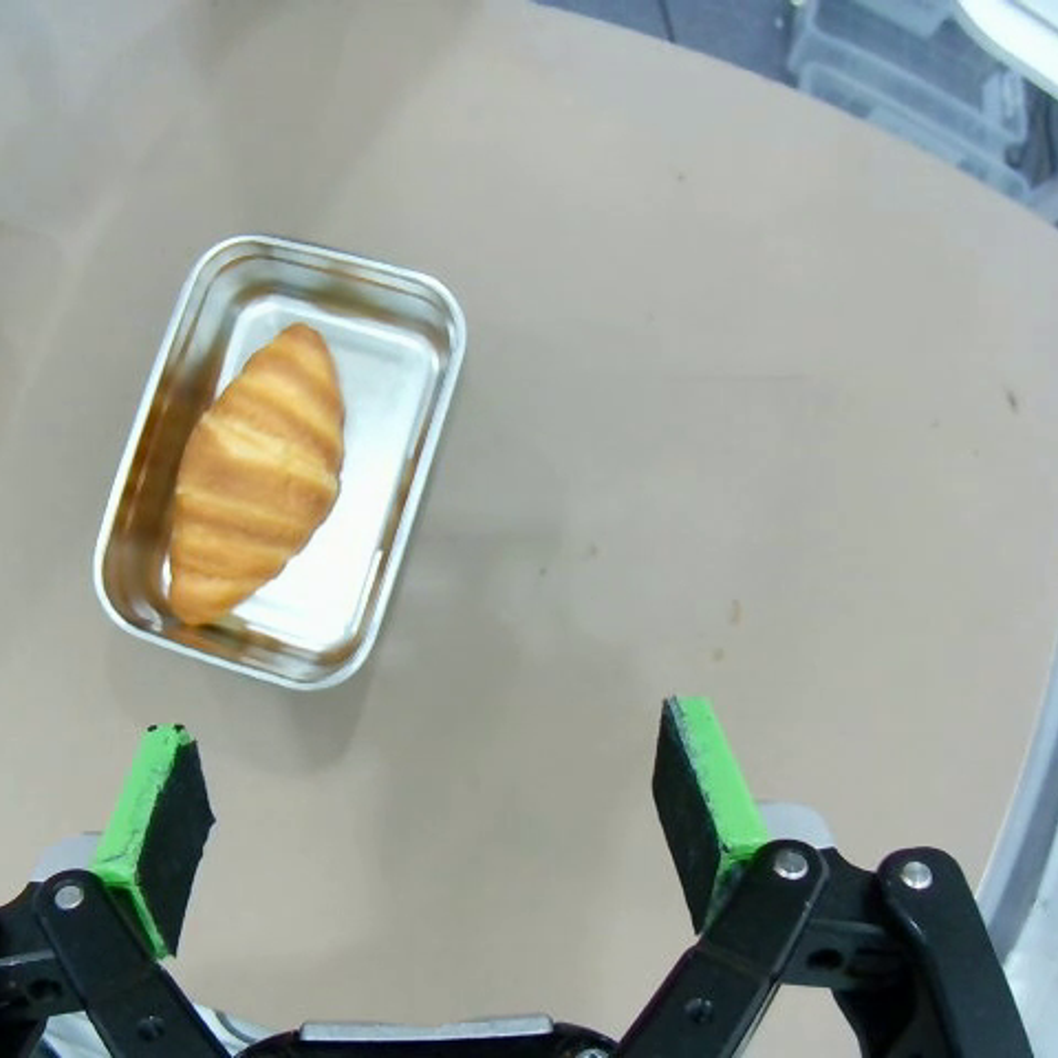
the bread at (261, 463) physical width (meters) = 0.068
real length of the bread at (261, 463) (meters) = 0.119
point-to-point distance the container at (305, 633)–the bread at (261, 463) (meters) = 0.090
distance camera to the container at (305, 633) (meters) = 0.380
